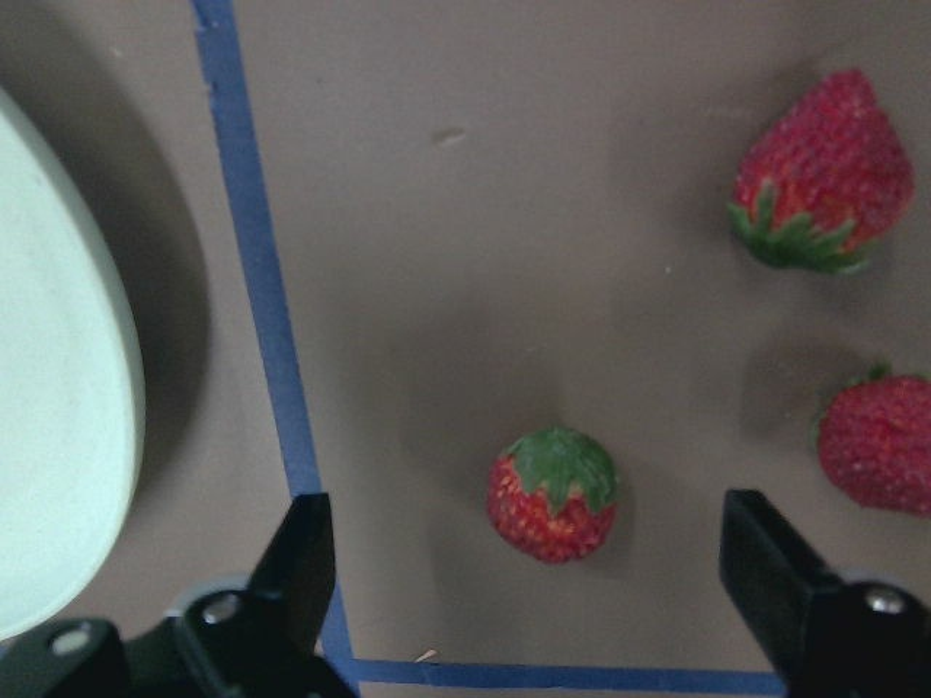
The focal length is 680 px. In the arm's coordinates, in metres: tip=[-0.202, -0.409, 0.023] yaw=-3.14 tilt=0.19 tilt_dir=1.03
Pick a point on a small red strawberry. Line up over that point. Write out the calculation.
Small red strawberry: at (825, 182)
Spot straight below the gripper: (526, 512)
Gap right in the picture ≈ 0.053 m
Gap up in the picture ≈ 0.076 m
Picture right, in the arm's axes = (cos(yaw), sin(yaw)) = (cos(-3.14), sin(-3.14)) = (-1.000, -0.002)
Picture up, in the arm's axes = (-sin(yaw), cos(yaw)) = (0.002, -1.000)
Move = gap right × picture right + gap up × picture up = 0.053 × (-1.000, -0.002) + 0.076 × (0.002, -1.000) = (-0.053, -0.076) m
Goal = tip + move = (-0.202, -0.409) + (-0.053, -0.076) = (-0.255, -0.485) m
Distance to move = √((-0.053)² + (-0.076)²) = 0.093 m
Already lined up (within 0.02 m)? 0.093 ≥ 0.02, so no
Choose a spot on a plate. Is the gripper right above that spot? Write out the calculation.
Plate: at (73, 406)
Spot straight below the gripper: (526, 512)
Gap right in the picture ≈ -0.118 m
Gap up in the picture ≈ 0.018 m
Picture right, in the arm's axes = (cos(yaw), sin(yaw)) = (cos(-3.14), sin(-3.14)) = (-1.000, -0.002)
Picture up, in the arm's axes = (-sin(yaw), cos(yaw)) = (0.002, -1.000)
Move = gap right × picture right + gap up × picture up = -0.118 × (-1.000, -0.002) + 0.018 × (0.002, -1.000) = (0.118, -0.018) m
Goal = tip + move = (-0.202, -0.409) + (0.118, -0.018) = (-0.084, -0.427) m
Distance to move = √(0.118² + (-0.018)²) = 0.119 m
Lined up (within 0.02 m)? 0.119 ≥ 0.02, so no
